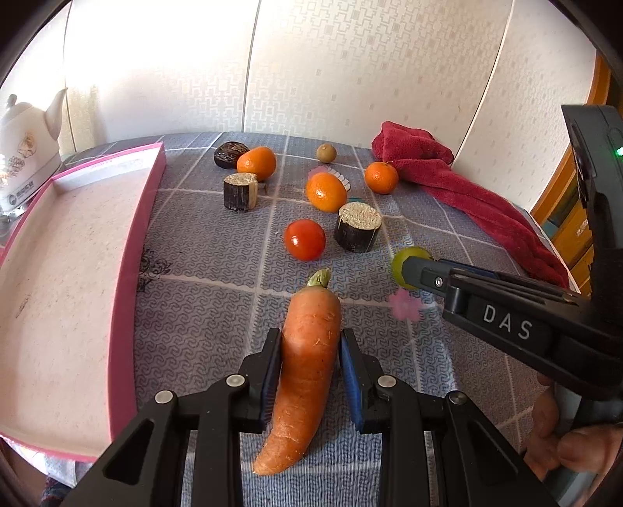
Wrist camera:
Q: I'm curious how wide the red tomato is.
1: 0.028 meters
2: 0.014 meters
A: 1
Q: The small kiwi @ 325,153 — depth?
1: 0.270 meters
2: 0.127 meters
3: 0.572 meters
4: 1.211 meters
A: 1
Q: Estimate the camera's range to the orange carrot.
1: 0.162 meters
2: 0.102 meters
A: 2
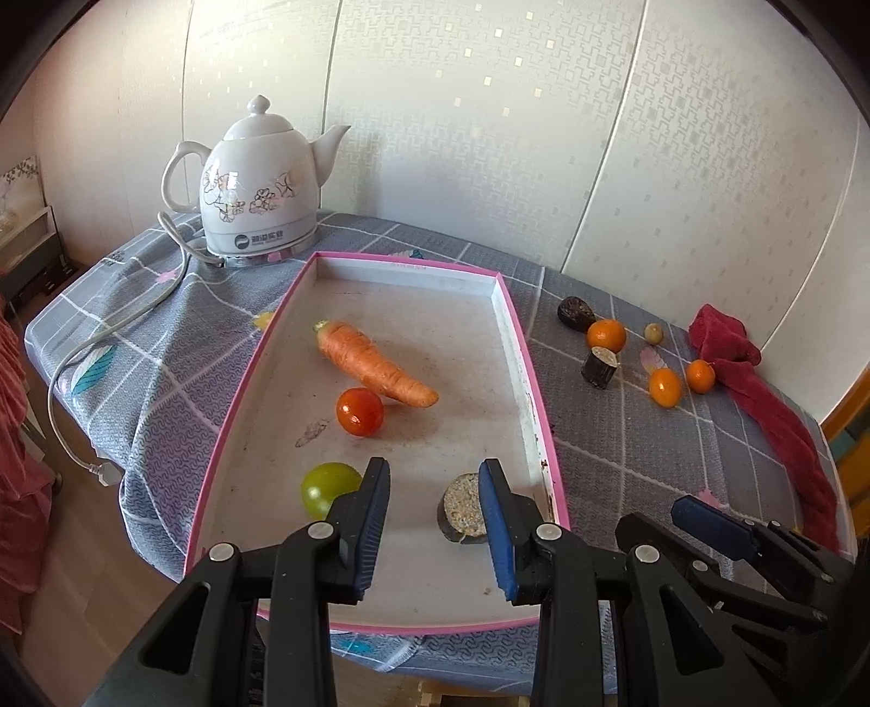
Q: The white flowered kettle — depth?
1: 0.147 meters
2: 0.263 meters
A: 2
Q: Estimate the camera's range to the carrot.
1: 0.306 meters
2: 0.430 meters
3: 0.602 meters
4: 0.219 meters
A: 4
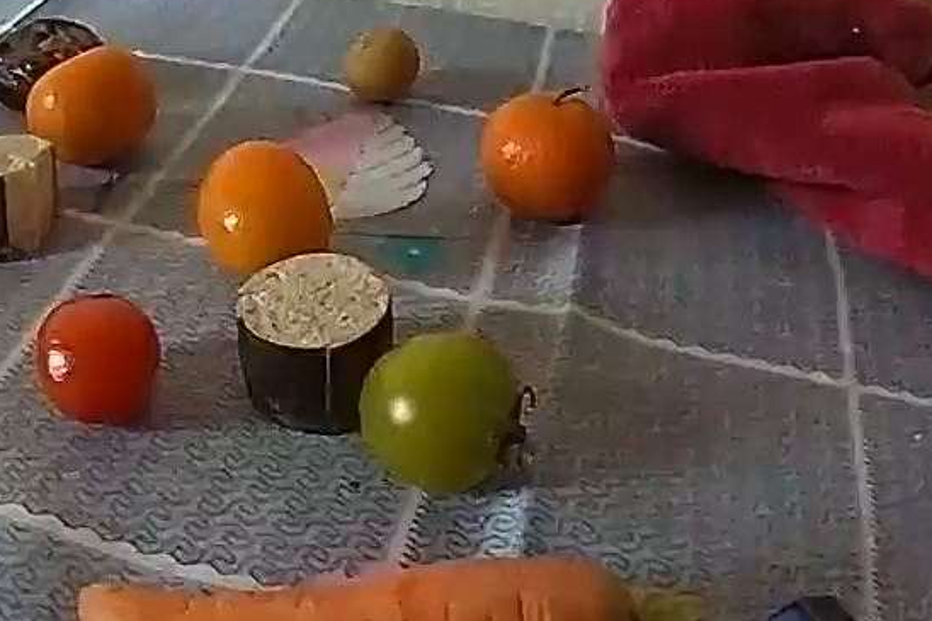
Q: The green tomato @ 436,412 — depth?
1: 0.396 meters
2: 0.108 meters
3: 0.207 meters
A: 3
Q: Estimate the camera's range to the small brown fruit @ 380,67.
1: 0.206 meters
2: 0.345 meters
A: 2
